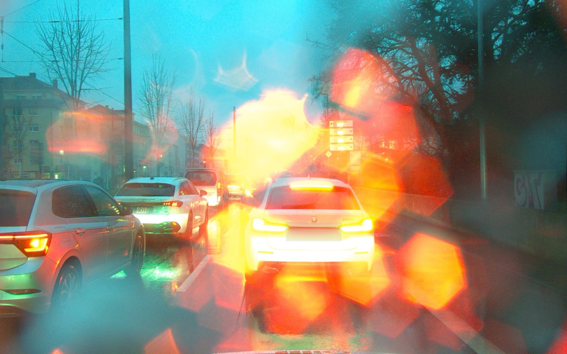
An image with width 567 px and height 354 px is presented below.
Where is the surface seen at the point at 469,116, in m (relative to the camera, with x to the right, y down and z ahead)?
(5.54, -1.69, 14.58)

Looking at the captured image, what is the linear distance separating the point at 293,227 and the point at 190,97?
2925 centimetres

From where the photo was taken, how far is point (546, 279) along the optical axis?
6.86 metres

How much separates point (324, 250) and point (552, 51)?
5.51 m

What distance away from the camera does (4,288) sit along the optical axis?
4.20 meters

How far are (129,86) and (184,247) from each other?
1041 centimetres

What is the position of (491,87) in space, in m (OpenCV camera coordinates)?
(6.01, -2.44, 14.11)

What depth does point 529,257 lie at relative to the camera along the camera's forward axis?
29.0 feet

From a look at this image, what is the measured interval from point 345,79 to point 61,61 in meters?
20.5

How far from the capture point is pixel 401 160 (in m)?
23.7

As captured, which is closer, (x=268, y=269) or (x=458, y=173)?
(x=268, y=269)

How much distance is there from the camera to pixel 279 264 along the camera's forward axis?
603cm

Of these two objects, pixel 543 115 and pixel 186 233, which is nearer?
pixel 543 115

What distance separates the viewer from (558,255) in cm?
801

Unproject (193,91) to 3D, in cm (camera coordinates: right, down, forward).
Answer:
(-678, -565, 3428)

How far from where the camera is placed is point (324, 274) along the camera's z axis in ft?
19.9

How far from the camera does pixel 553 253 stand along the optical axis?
8160 millimetres

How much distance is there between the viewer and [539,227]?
8.62m

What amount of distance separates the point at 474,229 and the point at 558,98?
386cm

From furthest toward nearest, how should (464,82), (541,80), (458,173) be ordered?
(458,173), (464,82), (541,80)

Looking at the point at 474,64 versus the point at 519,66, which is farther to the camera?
the point at 474,64

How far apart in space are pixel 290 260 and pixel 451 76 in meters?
10.8

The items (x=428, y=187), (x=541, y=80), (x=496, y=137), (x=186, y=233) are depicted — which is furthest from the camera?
(x=428, y=187)
